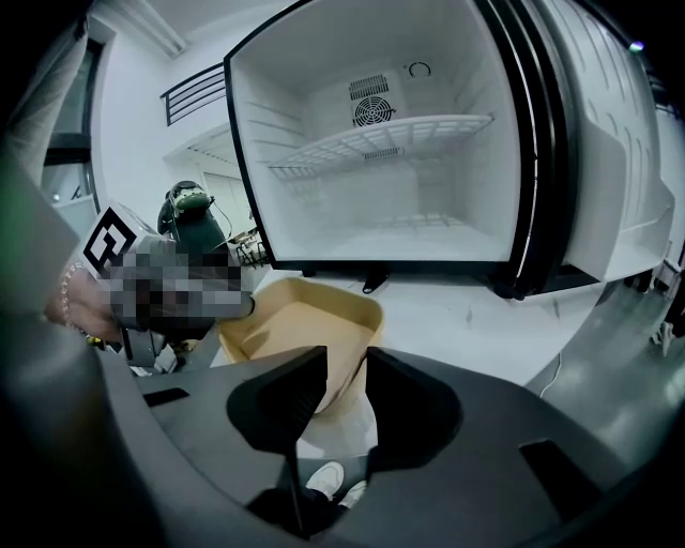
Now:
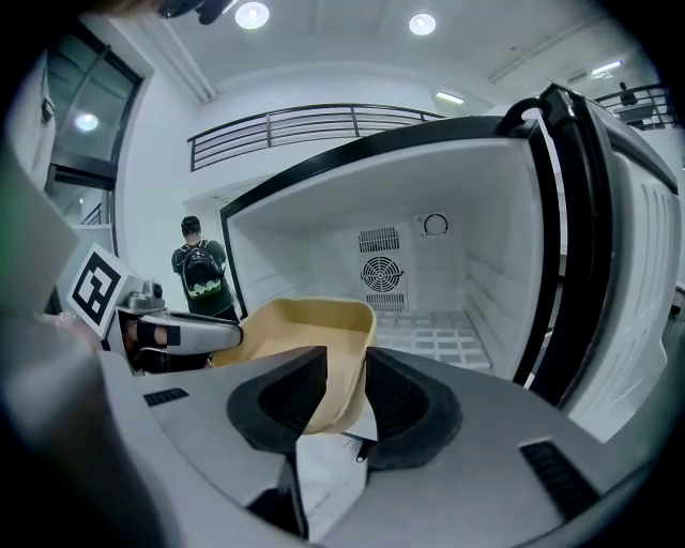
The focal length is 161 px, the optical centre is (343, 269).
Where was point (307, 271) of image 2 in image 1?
[298, 124]
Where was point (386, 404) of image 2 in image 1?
on the gripper
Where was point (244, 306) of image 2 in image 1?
[234, 122]
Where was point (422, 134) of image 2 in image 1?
out of view
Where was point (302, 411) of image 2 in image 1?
on the gripper
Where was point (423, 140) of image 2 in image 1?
out of view
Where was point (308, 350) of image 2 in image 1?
on the gripper
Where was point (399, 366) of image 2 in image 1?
on the gripper
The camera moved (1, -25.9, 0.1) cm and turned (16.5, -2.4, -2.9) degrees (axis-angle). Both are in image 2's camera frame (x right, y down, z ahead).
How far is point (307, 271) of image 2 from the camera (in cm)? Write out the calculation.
Same point in image 1: (298, 124)
Lens distortion: too large to triangulate
Depth ≈ 39.5 cm
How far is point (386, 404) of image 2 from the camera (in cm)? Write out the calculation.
Same point in image 1: it moves with the camera, so can't triangulate
Depth ≈ 7.5 cm
